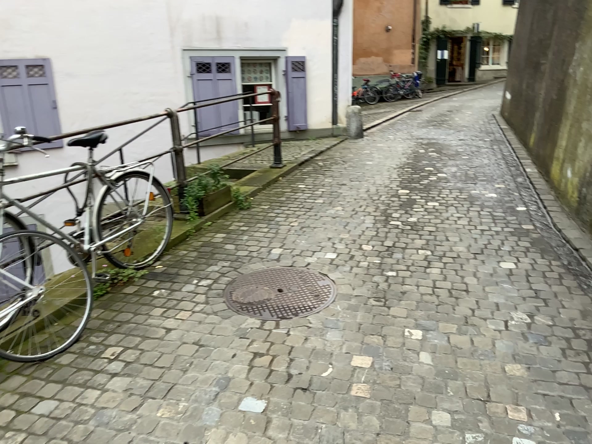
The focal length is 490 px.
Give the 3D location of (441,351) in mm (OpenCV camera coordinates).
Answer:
(733, 629, 2396)

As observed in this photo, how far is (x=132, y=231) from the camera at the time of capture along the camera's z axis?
3461 millimetres

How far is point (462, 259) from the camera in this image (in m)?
3.37

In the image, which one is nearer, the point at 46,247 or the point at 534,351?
the point at 534,351

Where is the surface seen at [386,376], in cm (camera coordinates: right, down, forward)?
(43, 70, 224)

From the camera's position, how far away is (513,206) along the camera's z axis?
427cm

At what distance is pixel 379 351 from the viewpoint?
7.95ft

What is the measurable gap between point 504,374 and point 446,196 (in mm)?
2630

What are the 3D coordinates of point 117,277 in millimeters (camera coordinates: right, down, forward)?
(-1154, 369, 3285)

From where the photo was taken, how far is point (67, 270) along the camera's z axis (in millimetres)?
3225

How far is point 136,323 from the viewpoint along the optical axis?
277 centimetres

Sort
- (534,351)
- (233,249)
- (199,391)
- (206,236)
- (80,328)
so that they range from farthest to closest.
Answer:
1. (206,236)
2. (233,249)
3. (80,328)
4. (534,351)
5. (199,391)

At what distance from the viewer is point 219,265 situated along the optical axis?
3.46 m

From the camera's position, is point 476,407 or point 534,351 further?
point 534,351

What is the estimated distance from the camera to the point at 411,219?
13.5ft

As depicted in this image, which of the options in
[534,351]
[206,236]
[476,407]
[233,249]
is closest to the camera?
[476,407]

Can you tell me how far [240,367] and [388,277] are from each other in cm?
124

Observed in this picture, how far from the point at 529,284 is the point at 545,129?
246cm

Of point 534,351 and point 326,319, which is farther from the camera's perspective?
point 326,319

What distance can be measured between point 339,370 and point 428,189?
9.74ft

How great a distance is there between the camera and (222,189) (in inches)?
185

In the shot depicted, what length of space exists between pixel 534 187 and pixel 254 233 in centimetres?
273

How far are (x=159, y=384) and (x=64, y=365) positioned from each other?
537mm
